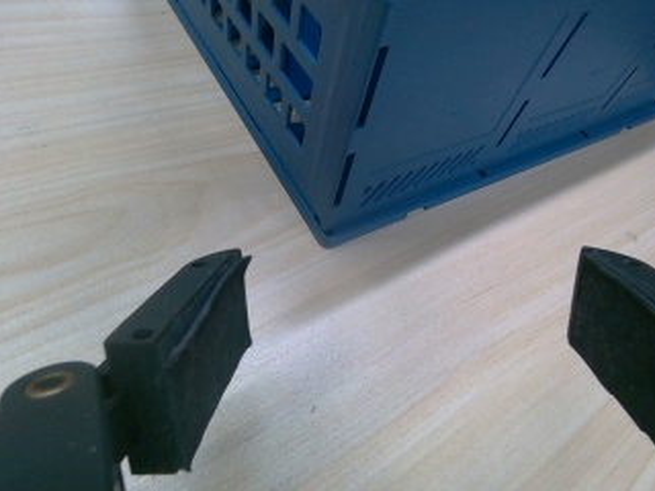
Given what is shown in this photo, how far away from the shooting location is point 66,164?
0.17m

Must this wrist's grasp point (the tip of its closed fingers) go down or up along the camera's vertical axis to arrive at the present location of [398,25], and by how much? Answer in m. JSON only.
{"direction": "up", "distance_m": 0.058}

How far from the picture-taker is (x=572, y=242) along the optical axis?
19.6 centimetres

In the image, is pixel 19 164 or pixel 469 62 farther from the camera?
pixel 19 164

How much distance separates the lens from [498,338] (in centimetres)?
16.2

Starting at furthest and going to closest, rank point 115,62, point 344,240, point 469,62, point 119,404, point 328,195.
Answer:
point 115,62
point 344,240
point 328,195
point 469,62
point 119,404

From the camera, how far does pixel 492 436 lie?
142 mm

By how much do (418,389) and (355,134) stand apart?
86mm

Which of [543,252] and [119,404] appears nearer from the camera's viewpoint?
[119,404]

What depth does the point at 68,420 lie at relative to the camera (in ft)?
0.19

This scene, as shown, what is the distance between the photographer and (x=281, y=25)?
0.14 m

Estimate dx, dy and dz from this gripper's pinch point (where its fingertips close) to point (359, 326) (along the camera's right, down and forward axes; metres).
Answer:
(-0.008, 0.021, 0.043)

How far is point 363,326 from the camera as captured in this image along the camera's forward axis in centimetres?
15.6

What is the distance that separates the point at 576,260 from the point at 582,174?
0.195 feet

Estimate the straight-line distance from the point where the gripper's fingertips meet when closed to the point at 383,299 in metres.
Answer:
0.05

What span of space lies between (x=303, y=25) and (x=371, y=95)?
0.110 ft

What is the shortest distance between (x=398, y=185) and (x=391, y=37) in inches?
2.76

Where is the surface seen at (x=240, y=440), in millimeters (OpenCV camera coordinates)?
(-25, 56, 130)

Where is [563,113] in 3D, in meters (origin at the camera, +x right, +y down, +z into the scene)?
(0.110, -0.062, 0.197)

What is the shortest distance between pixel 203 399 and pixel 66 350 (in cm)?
7.9

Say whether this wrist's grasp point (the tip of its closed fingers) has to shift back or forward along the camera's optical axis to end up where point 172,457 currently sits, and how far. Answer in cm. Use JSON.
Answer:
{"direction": "back", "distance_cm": 4.3}

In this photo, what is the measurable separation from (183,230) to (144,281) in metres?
0.02

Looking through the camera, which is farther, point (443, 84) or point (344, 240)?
point (344, 240)

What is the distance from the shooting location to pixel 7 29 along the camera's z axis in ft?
0.66

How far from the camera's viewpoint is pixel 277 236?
16.9 cm

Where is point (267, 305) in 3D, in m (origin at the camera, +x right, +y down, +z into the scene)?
(-0.020, 0.021, 0.154)

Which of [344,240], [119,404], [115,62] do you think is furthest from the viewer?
[115,62]
